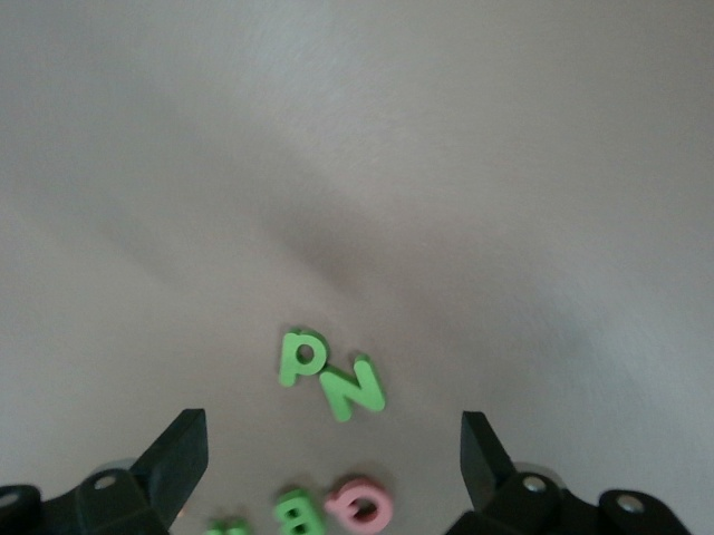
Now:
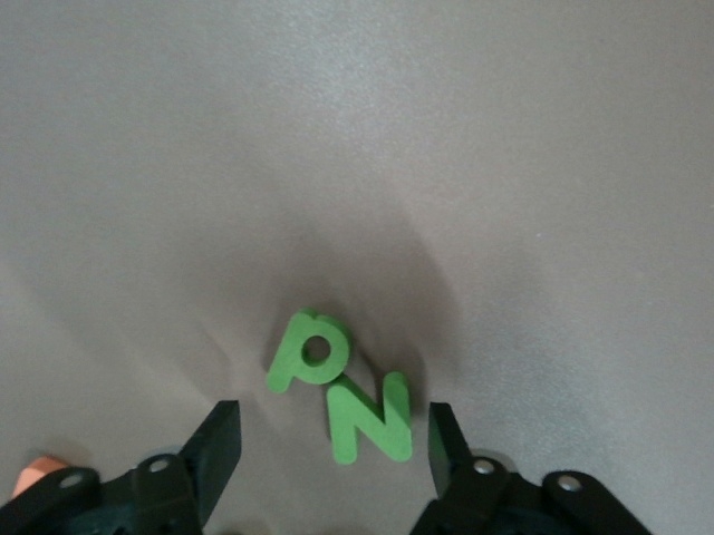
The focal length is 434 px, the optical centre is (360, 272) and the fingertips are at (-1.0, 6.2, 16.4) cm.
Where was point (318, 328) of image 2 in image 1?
[302, 339]
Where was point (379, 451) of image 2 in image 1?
[364, 407]
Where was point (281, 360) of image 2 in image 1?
[285, 365]
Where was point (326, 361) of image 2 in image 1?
[313, 359]
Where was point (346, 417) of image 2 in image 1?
[336, 391]
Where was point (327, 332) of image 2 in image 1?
[308, 341]
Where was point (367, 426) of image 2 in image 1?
[351, 393]
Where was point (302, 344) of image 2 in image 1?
[295, 352]
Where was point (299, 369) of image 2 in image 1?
[298, 368]
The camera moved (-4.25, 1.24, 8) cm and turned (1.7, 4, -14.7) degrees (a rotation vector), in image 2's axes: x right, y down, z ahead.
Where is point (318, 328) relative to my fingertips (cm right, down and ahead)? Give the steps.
Match in image 1: (302, 339)
Lens distortion: small
Corrected for the turn = (302, 339) rotated by (-1.7, -4, 14.7) degrees = (254, 332)
Shift in x = 254 - 318 = -64 px
Pixels from centre = 254 - 360 = -106 px
Depth = (focal length × move right - pixels from centre × move ahead) / shift = (434 × (-4.25) - (-106) × 8) / (-64) = (-1844.5 - (-848)) / (-64) = -996.5 / (-64) = 15.6 cm
Right of the camera = (x - centre x) × depth / focal length = (318 - 360) × 15.6 / 434 = -1.5 cm
Down from the camera = (y - centre y) × depth / focal length = (328 - 272) × 15.6 / 434 = 2.0 cm
Offset = (right, down, depth) - fingertips = (-1.5, 2.0, 15.6) - (-1.0, 6.2, 16.4) = (-0.5, -4.2, -0.8) cm
Would closing now pinch that exact spot? no
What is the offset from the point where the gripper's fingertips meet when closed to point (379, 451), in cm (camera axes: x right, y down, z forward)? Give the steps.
Match in image 1: (364, 407)
Lens distortion: small
Corrected for the turn = (364, 407) rotated by (-1.7, -4, 14.7) degrees = (297, 414)
Shift in x = 297 - 379 = -82 px
Pixels from centre = 297 - 360 = -63 px
Depth = (focal length × move right - pixels from centre × move ahead) / shift = (434 × (-4.25) - (-63) × 8) / (-82) = (-1844.5 - (-504)) / (-82) = -1340.5 / (-82) = 16.3 cm
Right of the camera = (x - centre x) × depth / focal length = (379 - 360) × 16.3 / 434 = 0.7 cm
Down from the camera = (y - centre y) × depth / focal length = (451 - 272) × 16.3 / 434 = 6.7 cm
Offset = (right, down, depth) - fingertips = (0.7, 6.7, 16.3) - (-1.0, 6.2, 16.4) = (1.7, 0.5, -0.1) cm
Would closing now pinch that exact spot? yes
